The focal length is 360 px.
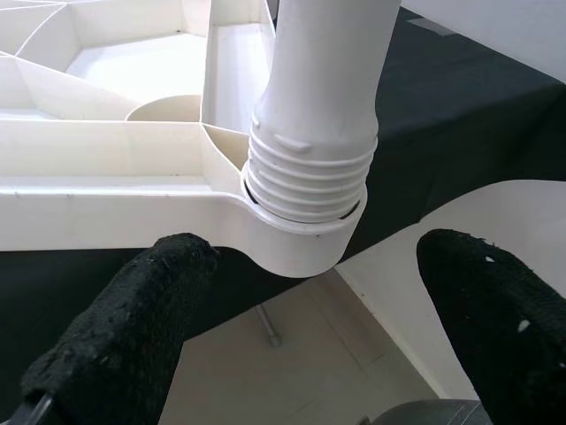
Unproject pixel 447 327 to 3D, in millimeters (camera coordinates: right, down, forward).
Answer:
(39, 27, 86)

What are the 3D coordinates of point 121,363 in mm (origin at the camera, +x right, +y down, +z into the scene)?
(-26, 24, 58)

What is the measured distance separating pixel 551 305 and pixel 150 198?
13.8 centimetres

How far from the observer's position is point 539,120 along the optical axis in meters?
0.380

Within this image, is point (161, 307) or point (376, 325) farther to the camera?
point (376, 325)

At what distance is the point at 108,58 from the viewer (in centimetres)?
31.9

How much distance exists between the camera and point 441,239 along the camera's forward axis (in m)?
0.091

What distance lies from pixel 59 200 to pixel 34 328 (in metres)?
0.074

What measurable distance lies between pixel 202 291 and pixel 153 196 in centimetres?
7.0

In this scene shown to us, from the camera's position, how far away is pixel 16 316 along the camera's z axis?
0.550ft

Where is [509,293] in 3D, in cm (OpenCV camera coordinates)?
(4.2, 1.5, 6.7)

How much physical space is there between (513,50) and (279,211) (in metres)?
0.465

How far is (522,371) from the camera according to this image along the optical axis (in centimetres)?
6.1

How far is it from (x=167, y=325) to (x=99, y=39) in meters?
0.353

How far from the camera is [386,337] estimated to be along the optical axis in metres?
0.858

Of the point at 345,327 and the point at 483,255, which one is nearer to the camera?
the point at 483,255

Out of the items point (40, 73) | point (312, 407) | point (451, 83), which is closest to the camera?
point (40, 73)

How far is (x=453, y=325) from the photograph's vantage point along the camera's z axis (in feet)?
0.272

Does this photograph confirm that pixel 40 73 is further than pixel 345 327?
No

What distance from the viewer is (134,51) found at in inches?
13.06

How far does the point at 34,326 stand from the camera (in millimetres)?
175

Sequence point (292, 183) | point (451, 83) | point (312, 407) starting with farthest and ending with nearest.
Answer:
1. point (312, 407)
2. point (451, 83)
3. point (292, 183)
